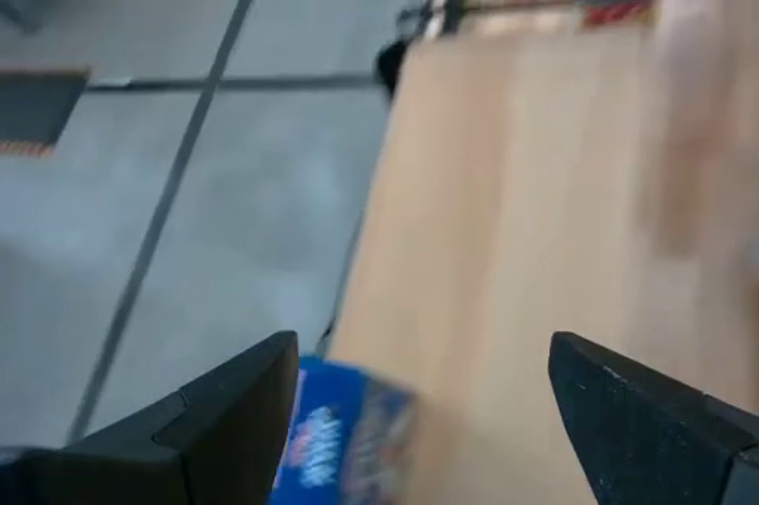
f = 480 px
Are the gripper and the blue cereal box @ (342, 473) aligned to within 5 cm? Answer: No.
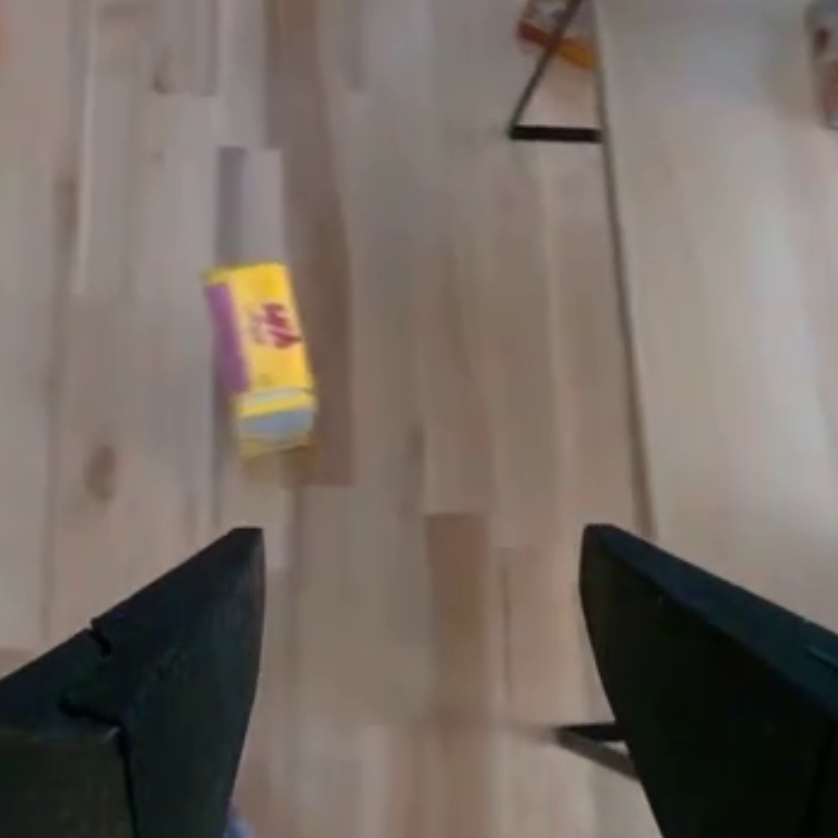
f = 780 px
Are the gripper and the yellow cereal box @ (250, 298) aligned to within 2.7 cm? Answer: No.
